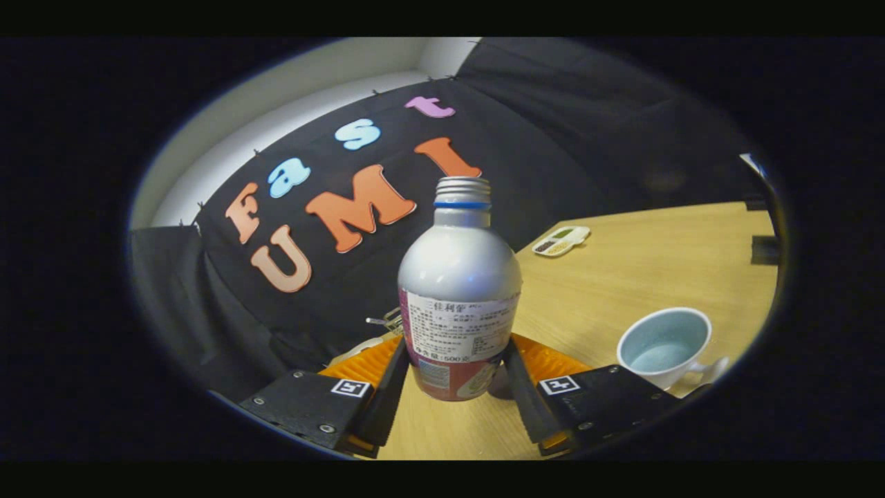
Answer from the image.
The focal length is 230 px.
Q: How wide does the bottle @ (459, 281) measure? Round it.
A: about 2 inches
